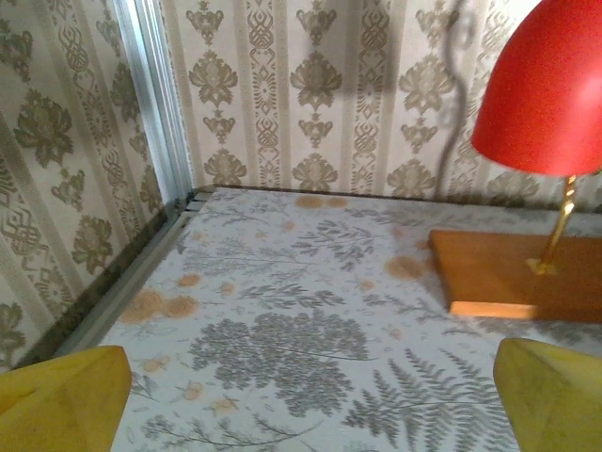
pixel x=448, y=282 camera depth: 0.37 m
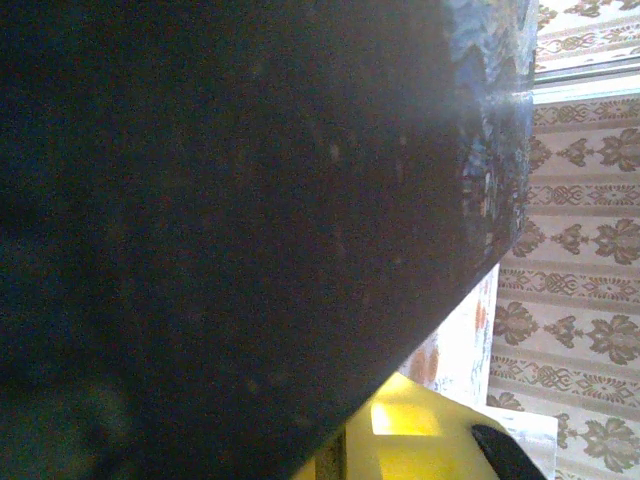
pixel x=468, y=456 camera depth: 0.06 m
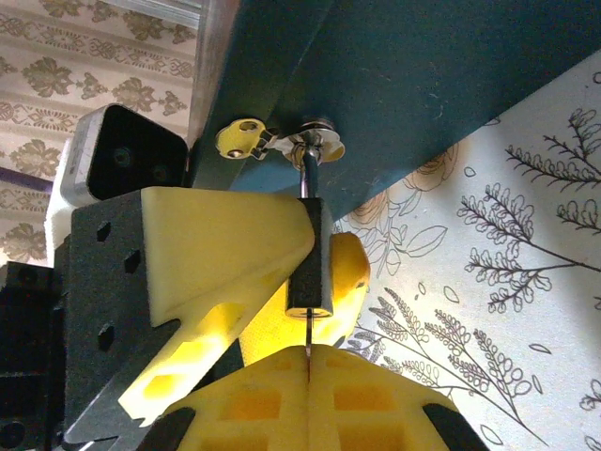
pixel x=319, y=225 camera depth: 0.09 m
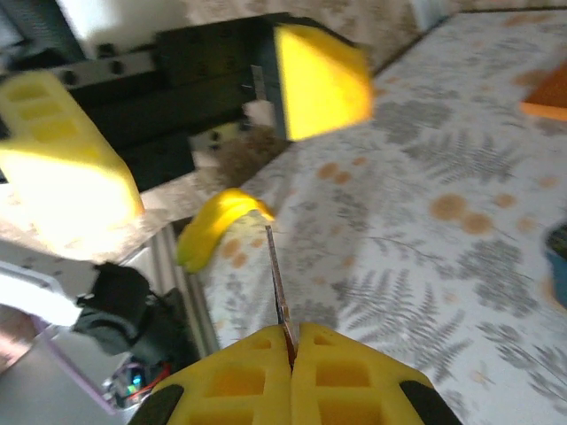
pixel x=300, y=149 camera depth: 0.66 m
